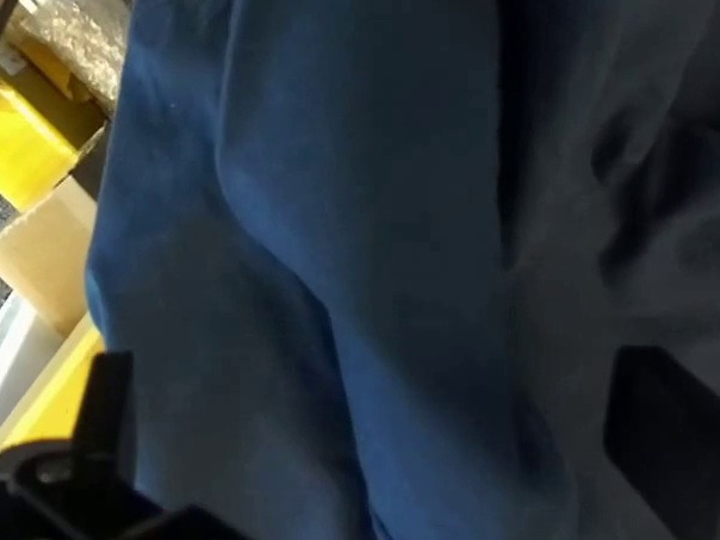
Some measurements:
Question: From where this photo was taken, how far away is the cloth located at column 364, row 169? Roughly is fine.
Answer: 175mm

Question: From where this photo was taken, how far away is the spot at pixel column 438, row 322? Roughly is fine.
Answer: 183mm

Question: From where this photo was taken, how far away is the spot at pixel column 165, row 361? Roughly is fine.
Answer: 212mm

Question: From where this photo was taken, how far away is the spot at pixel column 607, row 219? Roughly is fine.
Answer: 210mm

Question: From where this photo was taken, how far away is the spot at pixel column 203, row 100? Roughly is fine.
Answer: 215mm

Question: From where this photo was taken, how far away is the spot at pixel column 113, row 320? Roughly is fine.
Answer: 209mm

Question: depth of the spot at pixel column 428, row 129
Roughly is fine.
Answer: 177mm

